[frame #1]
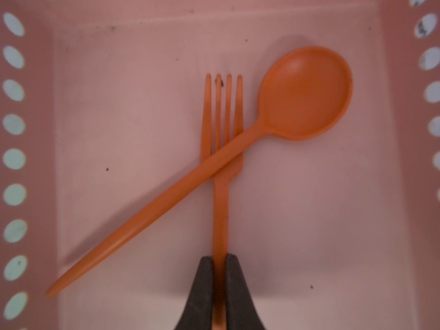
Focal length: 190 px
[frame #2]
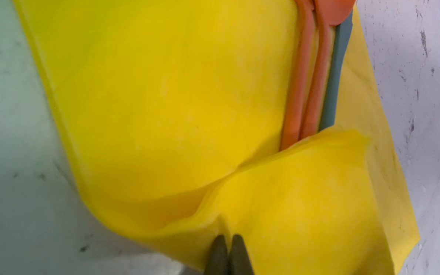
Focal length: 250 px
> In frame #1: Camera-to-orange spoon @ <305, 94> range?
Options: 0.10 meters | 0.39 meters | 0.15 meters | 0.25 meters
0.10 meters
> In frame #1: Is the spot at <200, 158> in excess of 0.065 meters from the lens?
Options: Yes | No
Yes
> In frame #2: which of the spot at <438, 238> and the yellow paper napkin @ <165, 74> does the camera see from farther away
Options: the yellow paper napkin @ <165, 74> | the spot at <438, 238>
the spot at <438, 238>
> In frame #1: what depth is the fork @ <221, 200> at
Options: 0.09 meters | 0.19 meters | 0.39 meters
0.09 meters
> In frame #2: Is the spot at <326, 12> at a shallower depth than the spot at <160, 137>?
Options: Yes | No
No
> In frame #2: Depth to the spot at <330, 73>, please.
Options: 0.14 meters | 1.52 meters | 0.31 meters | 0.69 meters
0.14 meters
